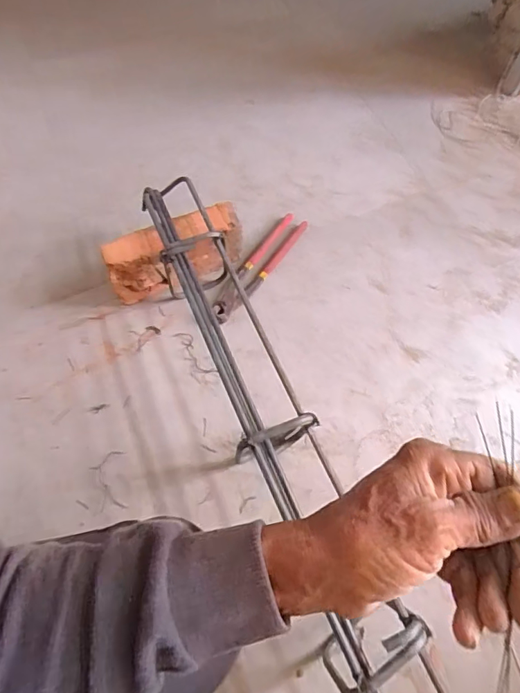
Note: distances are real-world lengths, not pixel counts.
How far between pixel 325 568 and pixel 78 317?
51.9 cm

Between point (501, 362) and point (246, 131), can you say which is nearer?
point (501, 362)

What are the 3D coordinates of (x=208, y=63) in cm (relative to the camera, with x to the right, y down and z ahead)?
(-12.1, -65.5, 96.9)

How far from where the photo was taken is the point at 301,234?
73.1cm

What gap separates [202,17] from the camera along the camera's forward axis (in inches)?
36.79

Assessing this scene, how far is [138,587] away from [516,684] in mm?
484

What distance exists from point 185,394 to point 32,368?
20.6 cm

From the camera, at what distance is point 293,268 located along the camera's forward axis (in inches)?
27.45

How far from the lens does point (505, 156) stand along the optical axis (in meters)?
0.814

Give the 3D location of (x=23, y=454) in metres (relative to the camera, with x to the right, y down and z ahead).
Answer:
(-0.288, 0.124, 0.594)

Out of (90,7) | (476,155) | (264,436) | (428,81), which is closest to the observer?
(264,436)

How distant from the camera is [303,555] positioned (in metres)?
0.261

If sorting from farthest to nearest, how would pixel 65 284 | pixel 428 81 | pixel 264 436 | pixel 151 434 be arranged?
pixel 428 81 > pixel 65 284 > pixel 151 434 > pixel 264 436

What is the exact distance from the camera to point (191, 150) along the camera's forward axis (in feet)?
2.584

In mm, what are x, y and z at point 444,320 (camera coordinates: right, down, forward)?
(274, -44, 694)

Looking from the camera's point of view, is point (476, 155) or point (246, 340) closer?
point (246, 340)

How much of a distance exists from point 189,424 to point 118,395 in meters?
0.100

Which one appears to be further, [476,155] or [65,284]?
[476,155]

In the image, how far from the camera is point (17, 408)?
611 millimetres

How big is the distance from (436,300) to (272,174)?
349 mm

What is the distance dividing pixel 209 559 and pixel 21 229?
2.117 feet

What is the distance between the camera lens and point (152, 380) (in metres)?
0.634

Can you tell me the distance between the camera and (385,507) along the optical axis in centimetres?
26.0
